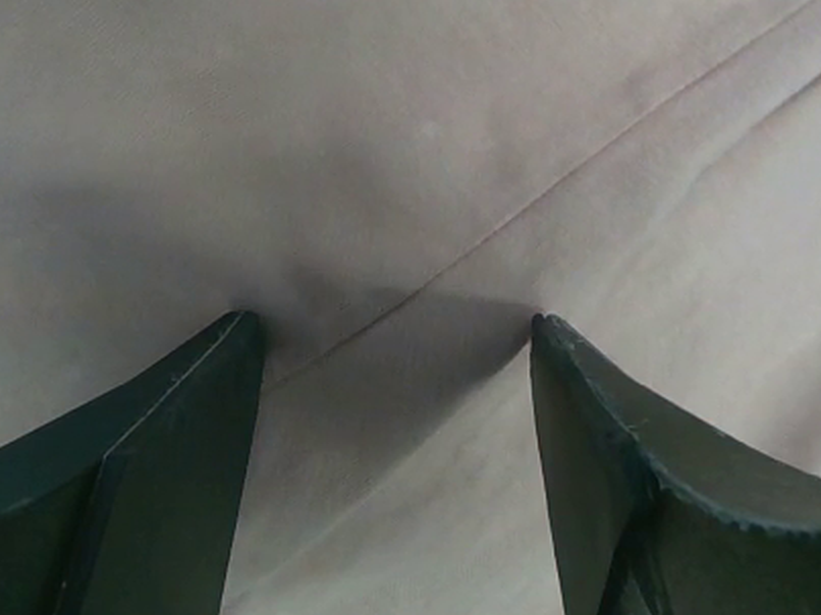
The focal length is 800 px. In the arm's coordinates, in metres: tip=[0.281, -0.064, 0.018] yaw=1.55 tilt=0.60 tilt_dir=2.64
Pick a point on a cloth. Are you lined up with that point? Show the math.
Cloth: pixel (404, 27)
Going straight down, the gripper lands at: (384, 313)
Error right in the picture ≈ 0.005 m
Error up in the picture ≈ 0.053 m
Picture right, in the arm's axes = (cos(yaw), sin(yaw)) = (cos(1.55), sin(1.55)) = (0.021, 1.000)
Picture up, in the arm's axes = (-sin(yaw), cos(yaw)) = (-1.000, 0.021)
Move = error right × picture right + error up × picture up = 0.005 × (0.021, 1.000) + 0.053 × (-1.000, 0.021) = (-0.053, 0.006) m
Goal = tip + move = (0.281, -0.064) + (-0.053, 0.006) = (0.228, -0.058) m
Length of the move = √((-0.053)² + 0.006²) = 0.053 m
Lined up (within 0.02 m)? 0.053 ≥ 0.02, so no
